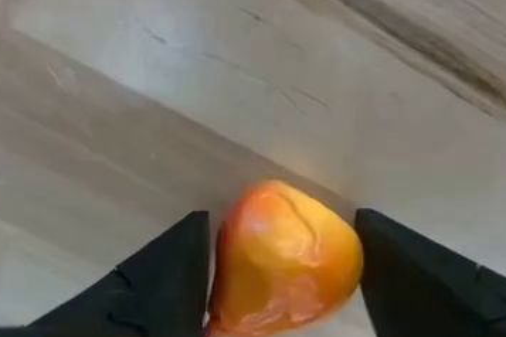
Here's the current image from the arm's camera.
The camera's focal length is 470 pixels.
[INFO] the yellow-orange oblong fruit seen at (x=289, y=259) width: 2.8 cm.
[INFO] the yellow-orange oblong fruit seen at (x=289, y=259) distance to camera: 8.6 cm.
